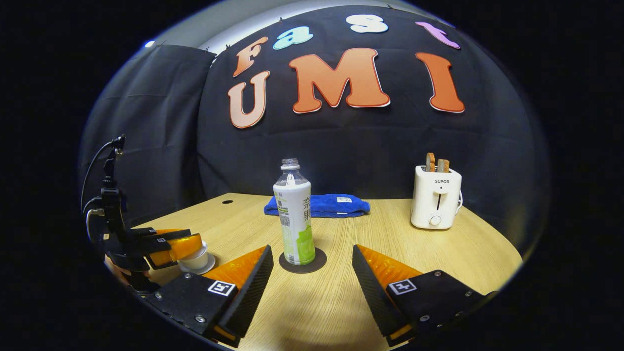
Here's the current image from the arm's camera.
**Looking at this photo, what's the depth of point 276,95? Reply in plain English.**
It's about 22.4 inches away.

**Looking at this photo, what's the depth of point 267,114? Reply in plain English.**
It's about 23.5 inches away.

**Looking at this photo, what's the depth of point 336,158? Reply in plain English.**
It's about 21.2 inches away.

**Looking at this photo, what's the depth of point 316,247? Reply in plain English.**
It's about 12.3 inches away.

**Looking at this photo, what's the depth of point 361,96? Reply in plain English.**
It's about 17.5 inches away.

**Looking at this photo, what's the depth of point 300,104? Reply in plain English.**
It's about 21.0 inches away.

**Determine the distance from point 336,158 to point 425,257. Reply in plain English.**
~16.9 inches

